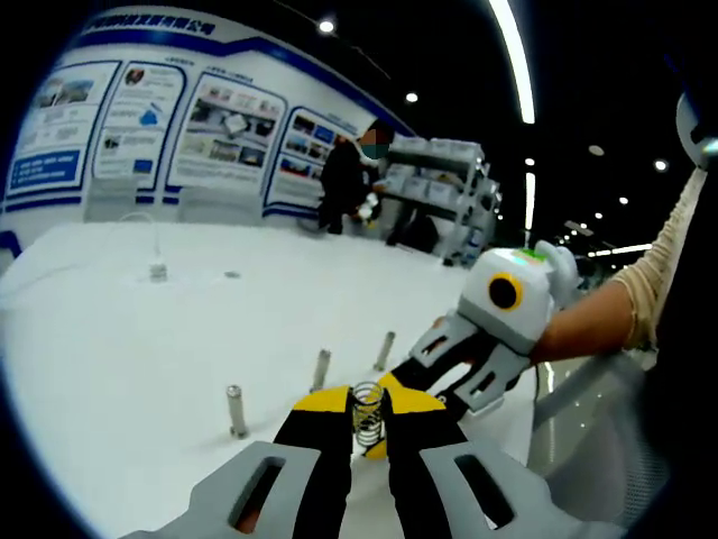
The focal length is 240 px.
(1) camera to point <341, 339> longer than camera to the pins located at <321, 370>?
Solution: yes
